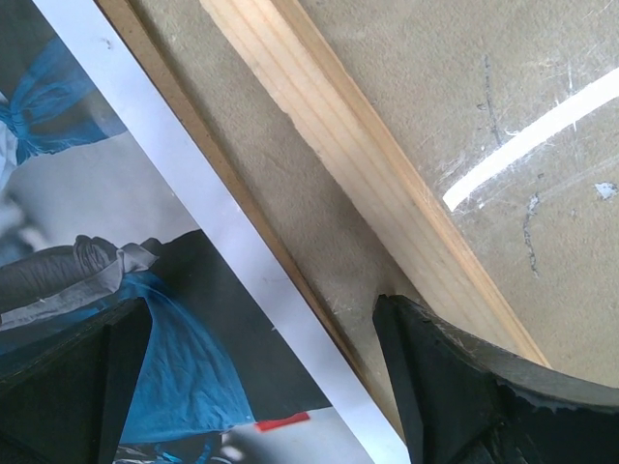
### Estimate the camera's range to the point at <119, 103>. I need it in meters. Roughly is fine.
Approx. 0.13 m.

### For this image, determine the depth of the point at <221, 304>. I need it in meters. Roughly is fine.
Approx. 0.15 m.

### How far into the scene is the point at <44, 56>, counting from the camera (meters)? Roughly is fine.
Approx. 0.12 m.

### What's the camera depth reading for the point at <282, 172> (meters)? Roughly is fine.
Approx. 0.14 m.

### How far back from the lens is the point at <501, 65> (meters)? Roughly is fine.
Approx. 0.12 m.

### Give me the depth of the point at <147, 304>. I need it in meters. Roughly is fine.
Approx. 0.14 m.

